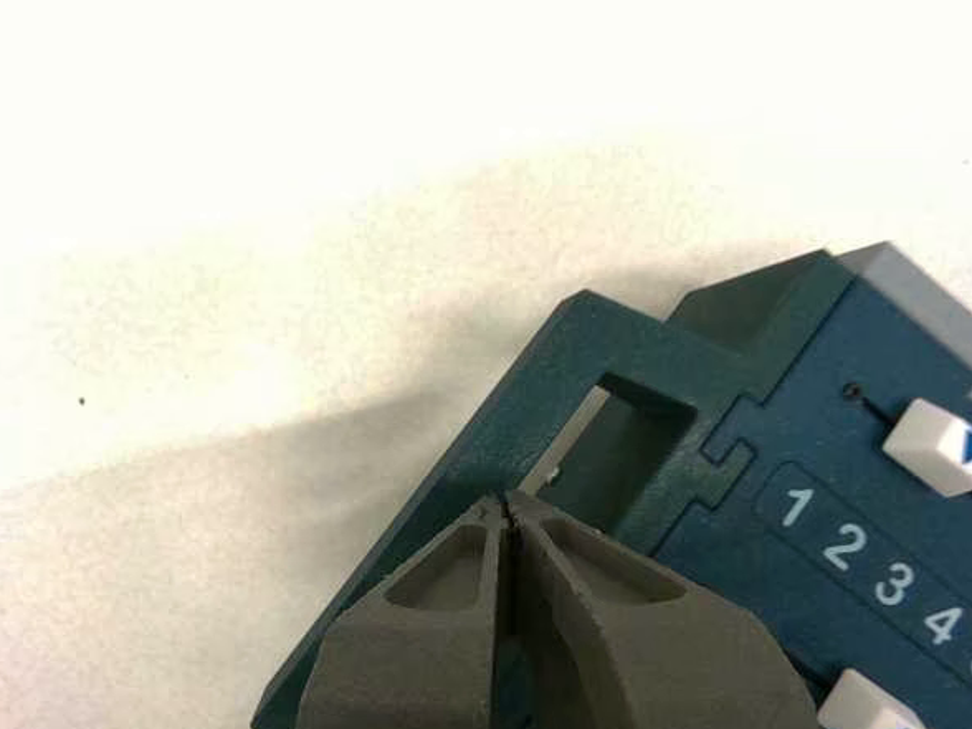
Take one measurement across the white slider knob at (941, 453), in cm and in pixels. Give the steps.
Actual span ≈ 1.6 cm
Edge pixels: (922, 481), (965, 420)
Span in pixels = √((965 − 922)² + (481 − 420)²) = 75 px
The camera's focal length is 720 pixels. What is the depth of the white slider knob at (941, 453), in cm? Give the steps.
Depth = focal length × actual span ÷ span in pixels = 720 × 1.6 ÷ 75 = 15.4 cm
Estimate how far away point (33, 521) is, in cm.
22.1
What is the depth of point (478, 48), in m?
0.232
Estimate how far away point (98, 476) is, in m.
0.223
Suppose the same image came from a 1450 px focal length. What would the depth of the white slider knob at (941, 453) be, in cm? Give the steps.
Depth = focal length × actual span ÷ span in pixels = 1450 × 1.6 ÷ 75 = 30.9 cm
